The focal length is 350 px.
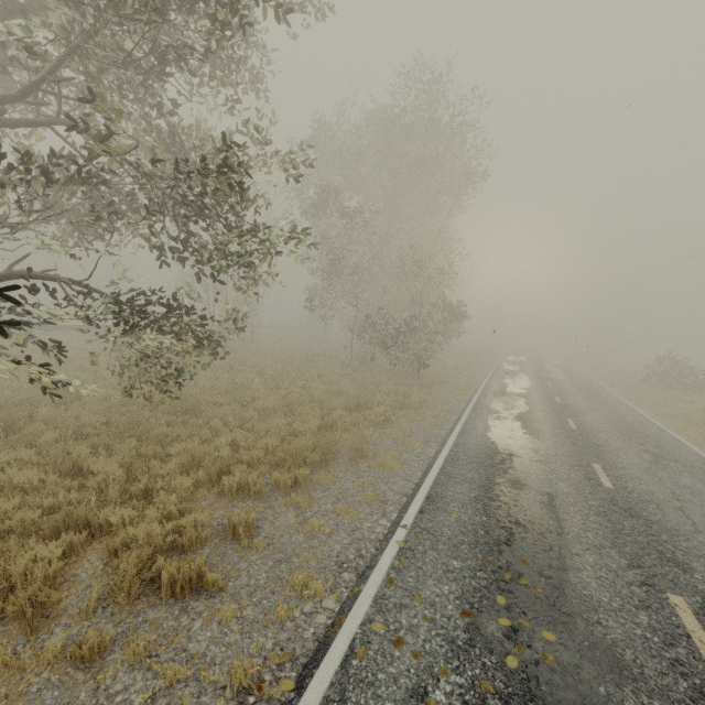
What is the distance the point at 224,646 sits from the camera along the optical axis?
375cm

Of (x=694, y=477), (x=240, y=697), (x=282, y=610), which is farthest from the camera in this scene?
(x=694, y=477)

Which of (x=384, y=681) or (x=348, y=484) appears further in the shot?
(x=348, y=484)

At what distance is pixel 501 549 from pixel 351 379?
42.3 ft

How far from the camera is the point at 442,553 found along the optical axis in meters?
5.24

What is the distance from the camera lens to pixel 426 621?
4.01m

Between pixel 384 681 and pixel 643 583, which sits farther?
pixel 643 583

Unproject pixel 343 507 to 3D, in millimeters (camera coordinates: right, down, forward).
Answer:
(-171, 2820, 6422)

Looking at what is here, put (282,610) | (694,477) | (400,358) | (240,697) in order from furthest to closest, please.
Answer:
1. (400,358)
2. (694,477)
3. (282,610)
4. (240,697)

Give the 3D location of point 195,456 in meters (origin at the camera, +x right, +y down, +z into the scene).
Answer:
(-3.26, 2.16, 7.32)

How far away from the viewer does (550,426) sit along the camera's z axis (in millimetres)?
12398

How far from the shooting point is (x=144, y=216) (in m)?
5.81

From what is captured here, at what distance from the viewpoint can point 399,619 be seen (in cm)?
405

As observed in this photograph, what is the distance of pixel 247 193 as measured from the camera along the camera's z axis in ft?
22.8

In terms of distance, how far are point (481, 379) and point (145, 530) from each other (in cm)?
2160

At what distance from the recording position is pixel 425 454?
948cm

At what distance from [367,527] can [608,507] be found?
16.0 ft

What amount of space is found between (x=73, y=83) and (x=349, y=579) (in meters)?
12.3

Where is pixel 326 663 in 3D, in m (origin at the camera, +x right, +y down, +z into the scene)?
(-0.26, 3.09, 3.50)

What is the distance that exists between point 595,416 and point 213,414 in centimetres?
1478

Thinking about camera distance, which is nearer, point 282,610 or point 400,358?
point 282,610

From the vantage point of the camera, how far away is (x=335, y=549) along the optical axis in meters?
5.43

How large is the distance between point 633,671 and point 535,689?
1150 millimetres
